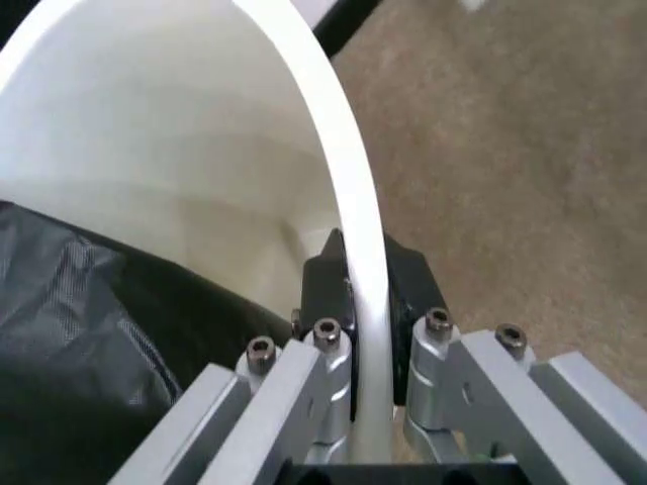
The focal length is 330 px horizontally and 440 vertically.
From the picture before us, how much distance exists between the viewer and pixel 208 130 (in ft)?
0.638

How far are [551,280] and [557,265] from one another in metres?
0.013

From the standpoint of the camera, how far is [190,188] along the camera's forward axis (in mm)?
218

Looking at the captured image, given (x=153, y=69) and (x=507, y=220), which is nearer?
(x=153, y=69)

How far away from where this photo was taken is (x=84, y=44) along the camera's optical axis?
162 millimetres

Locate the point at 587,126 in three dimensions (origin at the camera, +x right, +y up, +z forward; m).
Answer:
(0.288, 0.096, 0.348)

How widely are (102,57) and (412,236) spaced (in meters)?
0.338

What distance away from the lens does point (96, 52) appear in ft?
0.542

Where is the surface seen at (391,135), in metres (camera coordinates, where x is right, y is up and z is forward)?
(0.097, 0.110, 0.440)

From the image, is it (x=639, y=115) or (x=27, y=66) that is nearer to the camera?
(x=27, y=66)

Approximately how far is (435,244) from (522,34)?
0.215 m

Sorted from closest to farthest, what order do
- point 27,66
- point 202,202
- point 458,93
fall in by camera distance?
point 27,66
point 202,202
point 458,93

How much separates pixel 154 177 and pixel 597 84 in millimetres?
440

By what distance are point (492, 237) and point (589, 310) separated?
102mm

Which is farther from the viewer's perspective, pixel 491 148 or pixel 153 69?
pixel 491 148

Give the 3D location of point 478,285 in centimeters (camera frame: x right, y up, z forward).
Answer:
(18.0, -3.3, 36.9)

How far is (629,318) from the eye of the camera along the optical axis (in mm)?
308

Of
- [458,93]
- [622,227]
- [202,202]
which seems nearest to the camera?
[202,202]

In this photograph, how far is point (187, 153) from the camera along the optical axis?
0.671 ft

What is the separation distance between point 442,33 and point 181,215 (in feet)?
1.250

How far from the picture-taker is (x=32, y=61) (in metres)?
0.158

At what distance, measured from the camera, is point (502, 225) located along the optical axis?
1.208 ft

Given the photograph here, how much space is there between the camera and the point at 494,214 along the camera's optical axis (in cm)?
37.3
